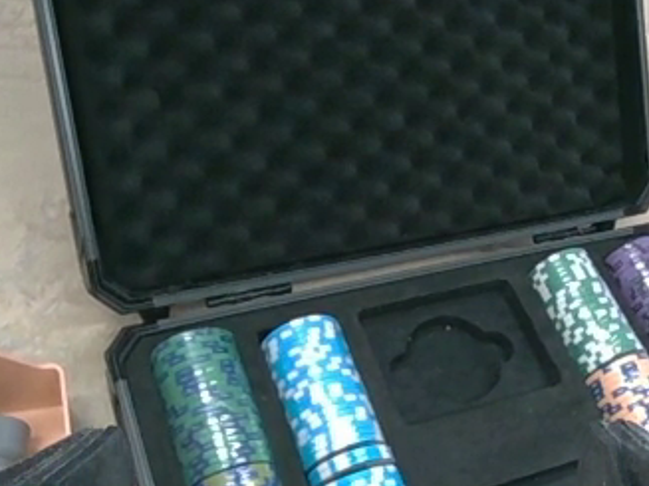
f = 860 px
Operator: From the camera, how far is the surface at <20, 364>?
Robot: 38.4 centimeters.
Operator: From the camera, how far is the surface at <475, 461>?
Robot: 39.0 centimeters.
Operator: From the camera, how far is the surface at <515, 139>?
Robot: 49.2 centimeters.
Operator: From the camera, how far is the surface at <469, 38>?
Robot: 47.8 centimeters.
Operator: From the camera, how far is the surface at <388, 308>?
Robot: 43.9 centimeters.
